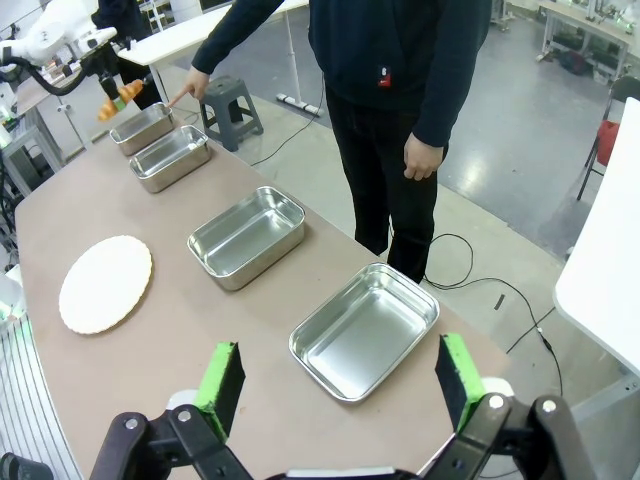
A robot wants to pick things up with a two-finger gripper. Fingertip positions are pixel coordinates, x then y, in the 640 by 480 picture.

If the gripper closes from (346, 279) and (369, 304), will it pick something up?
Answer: Yes

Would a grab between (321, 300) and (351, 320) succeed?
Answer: Yes

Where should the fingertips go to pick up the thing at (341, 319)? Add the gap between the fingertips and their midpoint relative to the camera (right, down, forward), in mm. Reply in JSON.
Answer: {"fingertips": [[335, 286], [358, 315]], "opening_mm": 60, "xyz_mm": [37, 77, 513]}

